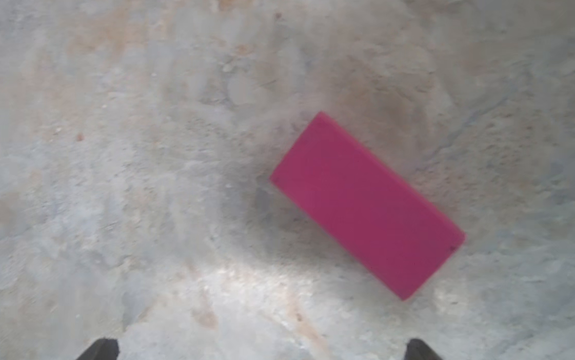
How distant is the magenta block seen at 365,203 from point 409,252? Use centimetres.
2.0 cm
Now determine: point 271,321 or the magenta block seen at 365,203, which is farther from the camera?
point 271,321
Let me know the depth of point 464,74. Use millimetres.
120 mm
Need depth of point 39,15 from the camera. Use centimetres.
14.3 cm
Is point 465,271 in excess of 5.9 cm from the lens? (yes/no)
yes
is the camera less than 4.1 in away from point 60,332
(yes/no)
no
